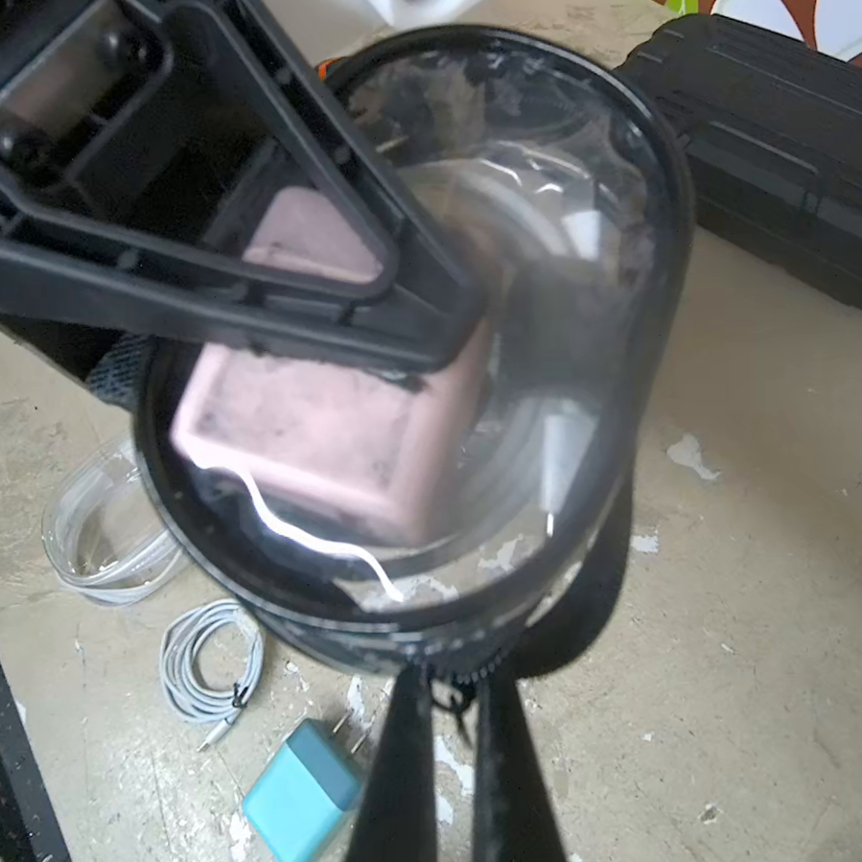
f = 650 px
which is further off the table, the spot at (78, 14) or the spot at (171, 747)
The spot at (78, 14) is higher.
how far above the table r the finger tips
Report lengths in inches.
The tips are 10.7 inches up.
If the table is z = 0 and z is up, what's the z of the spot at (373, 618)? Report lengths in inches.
It's 11.5 inches up.
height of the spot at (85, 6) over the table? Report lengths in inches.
Its height is 13.0 inches.
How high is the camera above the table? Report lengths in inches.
The camera is at 14.9 inches.
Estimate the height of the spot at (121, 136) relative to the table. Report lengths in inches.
It's 12.4 inches up.
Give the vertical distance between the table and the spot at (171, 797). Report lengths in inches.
Its height is 0.0 inches.
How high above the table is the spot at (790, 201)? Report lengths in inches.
It's 2.4 inches up.
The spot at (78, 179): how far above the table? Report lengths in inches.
Its height is 12.4 inches.
